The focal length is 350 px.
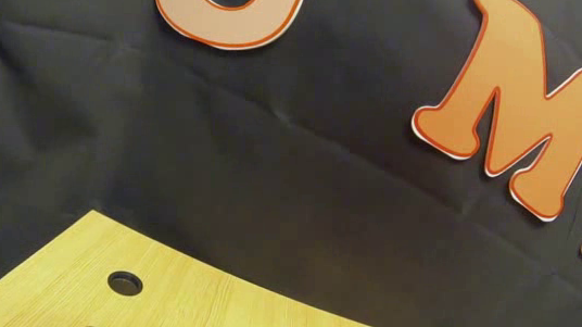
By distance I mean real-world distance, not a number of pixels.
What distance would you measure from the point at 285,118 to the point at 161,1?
0.882ft

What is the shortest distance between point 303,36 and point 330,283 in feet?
1.481

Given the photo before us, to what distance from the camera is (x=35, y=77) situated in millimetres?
449

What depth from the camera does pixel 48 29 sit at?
16.79 inches

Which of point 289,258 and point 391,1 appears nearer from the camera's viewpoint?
point 391,1

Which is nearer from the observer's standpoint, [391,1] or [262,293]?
[391,1]

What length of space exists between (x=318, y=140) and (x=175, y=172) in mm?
226

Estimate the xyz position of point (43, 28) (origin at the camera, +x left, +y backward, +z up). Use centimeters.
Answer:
(38.0, -42.3, 26.6)

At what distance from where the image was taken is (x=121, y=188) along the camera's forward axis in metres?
0.529

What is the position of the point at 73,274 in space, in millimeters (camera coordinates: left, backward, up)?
(305, -403, -182)

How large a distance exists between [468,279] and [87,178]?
729mm

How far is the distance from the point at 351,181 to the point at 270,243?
0.174m

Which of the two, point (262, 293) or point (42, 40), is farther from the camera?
point (262, 293)

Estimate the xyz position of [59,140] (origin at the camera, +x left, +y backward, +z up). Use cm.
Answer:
(38.8, -49.4, 5.1)

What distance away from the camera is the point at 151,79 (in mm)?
476

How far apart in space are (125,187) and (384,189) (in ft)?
1.372

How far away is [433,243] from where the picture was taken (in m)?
0.544

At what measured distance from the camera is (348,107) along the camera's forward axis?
479 mm

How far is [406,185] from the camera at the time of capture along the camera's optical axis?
0.512 m

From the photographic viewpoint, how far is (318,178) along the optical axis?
1.695ft

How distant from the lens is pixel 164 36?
17.97 inches
